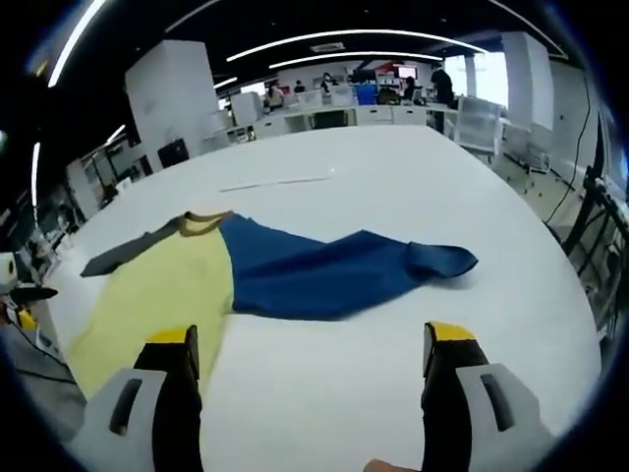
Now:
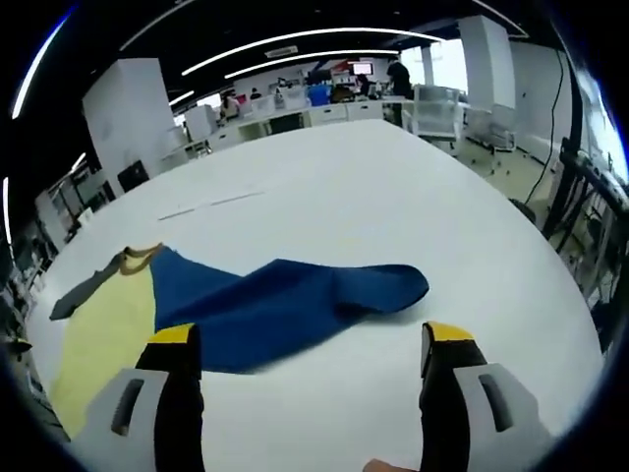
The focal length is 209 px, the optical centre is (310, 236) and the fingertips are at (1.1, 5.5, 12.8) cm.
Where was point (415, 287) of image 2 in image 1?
[467, 259]
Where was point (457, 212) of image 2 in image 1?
[495, 217]
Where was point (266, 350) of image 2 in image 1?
[350, 301]
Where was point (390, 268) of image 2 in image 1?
[447, 247]
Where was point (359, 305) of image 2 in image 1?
[428, 269]
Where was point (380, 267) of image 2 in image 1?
[439, 246]
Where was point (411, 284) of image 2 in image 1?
[464, 258]
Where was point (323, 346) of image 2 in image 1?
[397, 301]
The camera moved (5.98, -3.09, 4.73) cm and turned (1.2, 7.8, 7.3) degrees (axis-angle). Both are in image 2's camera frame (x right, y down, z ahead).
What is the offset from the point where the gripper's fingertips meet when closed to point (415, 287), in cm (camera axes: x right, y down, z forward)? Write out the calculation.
Match in image 1: (467, 259)
Lens distortion: too large to triangulate
Depth ≈ 15.6 cm
Right of the camera ≈ 8.8 cm
Down from the camera ≈ 4.2 cm
Offset = (right, down, depth) - fingertips = (8.8, 4.2, 15.6) - (1.1, 5.5, 12.8) = (7.7, -1.3, 2.8) cm
Between the fingers? no
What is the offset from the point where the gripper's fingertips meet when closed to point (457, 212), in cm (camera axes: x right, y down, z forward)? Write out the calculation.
Match in image 1: (495, 217)
Lens distortion: too large to triangulate
Depth ≈ 23.9 cm
Right of the camera ≈ 20.7 cm
Down from the camera ≈ -3.3 cm
Offset = (right, down, depth) - fingertips = (20.7, -3.3, 23.9) - (1.1, 5.5, 12.8) = (19.6, -8.8, 11.1) cm
Between the fingers? no
